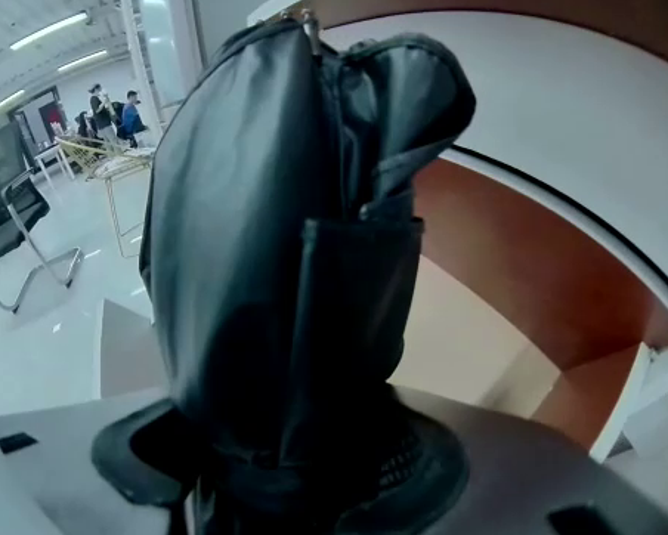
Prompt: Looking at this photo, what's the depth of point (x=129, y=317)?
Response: 6 inches

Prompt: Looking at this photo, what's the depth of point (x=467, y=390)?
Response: 7 inches

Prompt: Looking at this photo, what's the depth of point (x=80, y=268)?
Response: 30 inches

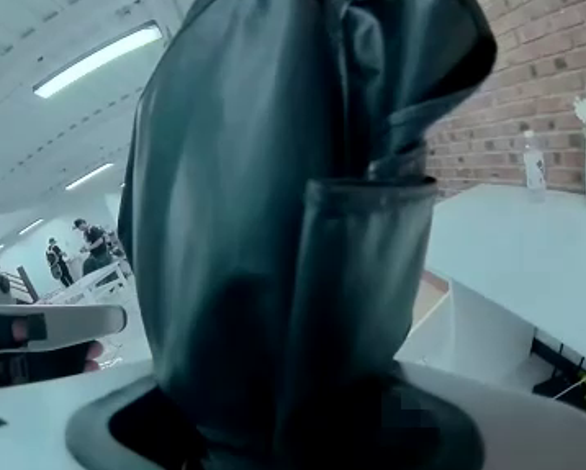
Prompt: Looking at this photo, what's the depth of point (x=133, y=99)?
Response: 109 inches

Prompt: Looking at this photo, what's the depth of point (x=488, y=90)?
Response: 28 inches

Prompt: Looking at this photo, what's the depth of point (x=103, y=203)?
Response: 153 inches

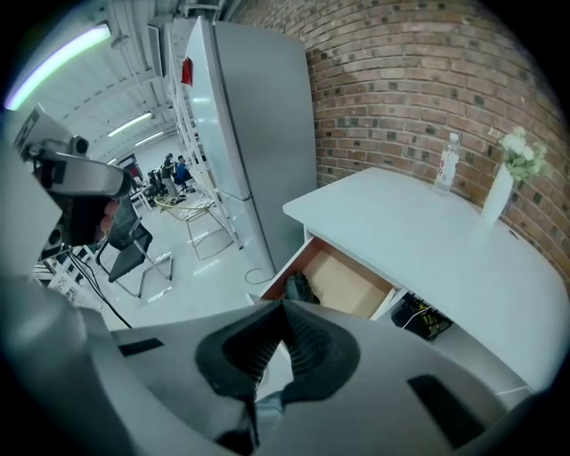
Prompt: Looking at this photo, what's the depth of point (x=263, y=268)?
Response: 40 inches

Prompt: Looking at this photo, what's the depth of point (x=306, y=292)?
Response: 15 inches

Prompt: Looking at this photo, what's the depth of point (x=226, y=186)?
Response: 27 inches

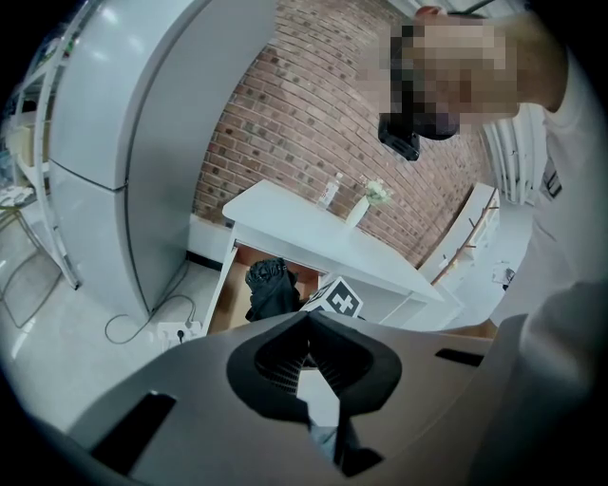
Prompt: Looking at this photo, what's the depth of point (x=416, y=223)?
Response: 43 inches

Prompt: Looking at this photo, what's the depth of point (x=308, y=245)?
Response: 13 inches

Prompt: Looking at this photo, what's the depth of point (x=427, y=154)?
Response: 31 inches

